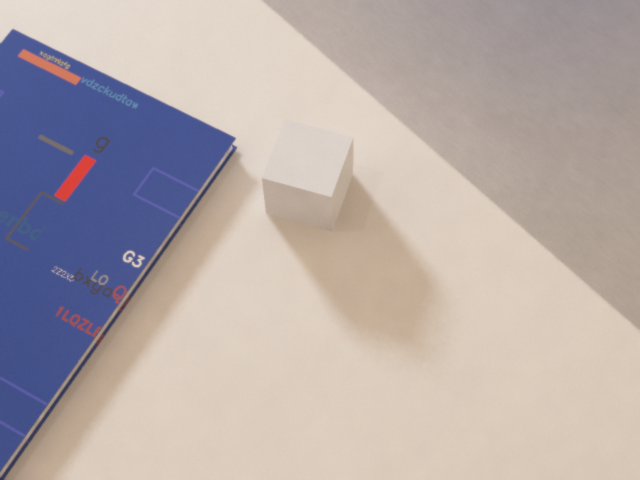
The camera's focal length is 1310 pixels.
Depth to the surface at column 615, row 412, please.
The camera is 567 mm from the surface at column 615, row 412.
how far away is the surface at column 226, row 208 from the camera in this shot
About 618 mm.
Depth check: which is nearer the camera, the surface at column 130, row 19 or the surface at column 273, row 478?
Going with the surface at column 273, row 478.
